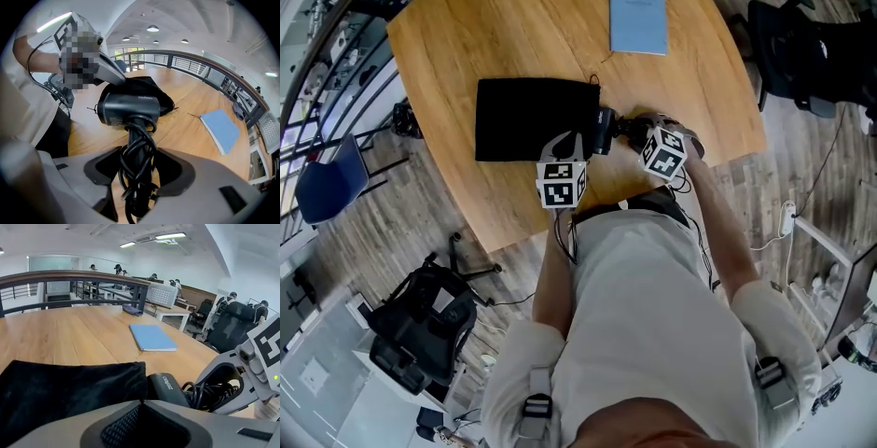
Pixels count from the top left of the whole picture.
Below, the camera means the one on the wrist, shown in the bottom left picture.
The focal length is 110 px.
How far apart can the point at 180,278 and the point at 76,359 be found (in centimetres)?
494.0

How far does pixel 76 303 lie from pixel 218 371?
3.069 feet

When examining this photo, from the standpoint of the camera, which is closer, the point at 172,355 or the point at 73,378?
the point at 73,378

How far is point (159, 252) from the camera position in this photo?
14.389 feet

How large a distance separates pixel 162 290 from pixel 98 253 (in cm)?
530.0

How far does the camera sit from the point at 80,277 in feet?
2.228

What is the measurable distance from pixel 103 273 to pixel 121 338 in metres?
0.677

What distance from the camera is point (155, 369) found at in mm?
287

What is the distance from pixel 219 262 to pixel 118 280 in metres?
2.941

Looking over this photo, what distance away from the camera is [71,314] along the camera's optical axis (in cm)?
51.9

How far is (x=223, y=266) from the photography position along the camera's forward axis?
229.1cm

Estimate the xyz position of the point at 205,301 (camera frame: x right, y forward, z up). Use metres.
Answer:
(2.471, 3.636, 1.350)

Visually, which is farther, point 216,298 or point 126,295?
point 216,298

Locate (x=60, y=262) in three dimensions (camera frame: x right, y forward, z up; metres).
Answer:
(-3.550, 3.800, 3.476)

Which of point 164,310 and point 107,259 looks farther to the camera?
point 107,259

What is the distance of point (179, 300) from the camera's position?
4025mm

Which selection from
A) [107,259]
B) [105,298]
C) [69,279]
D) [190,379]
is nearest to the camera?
[190,379]

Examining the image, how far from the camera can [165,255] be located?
4236mm

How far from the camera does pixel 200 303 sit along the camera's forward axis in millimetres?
3815

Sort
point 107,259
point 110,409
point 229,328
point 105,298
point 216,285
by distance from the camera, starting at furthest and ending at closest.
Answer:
1. point 107,259
2. point 216,285
3. point 105,298
4. point 229,328
5. point 110,409

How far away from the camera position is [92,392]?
0.566 feet

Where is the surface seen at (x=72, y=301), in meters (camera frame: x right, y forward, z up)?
(-0.514, 0.735, 0.276)

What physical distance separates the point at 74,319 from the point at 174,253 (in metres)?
5.228
